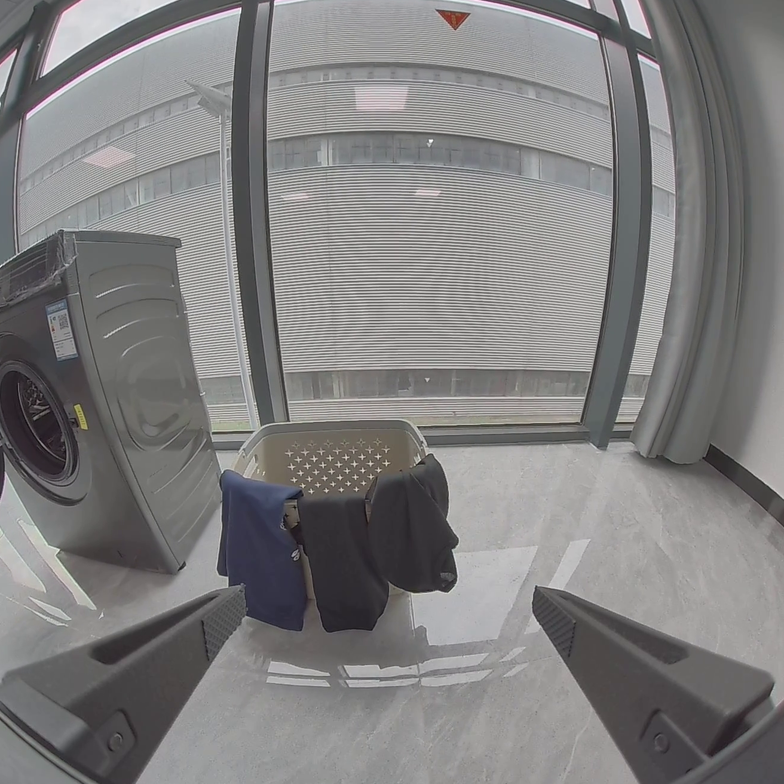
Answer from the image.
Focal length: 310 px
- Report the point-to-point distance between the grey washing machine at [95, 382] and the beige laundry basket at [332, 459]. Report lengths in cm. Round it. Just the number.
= 55
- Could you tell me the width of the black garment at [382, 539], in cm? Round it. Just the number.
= 14
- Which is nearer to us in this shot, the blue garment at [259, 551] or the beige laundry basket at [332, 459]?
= blue garment
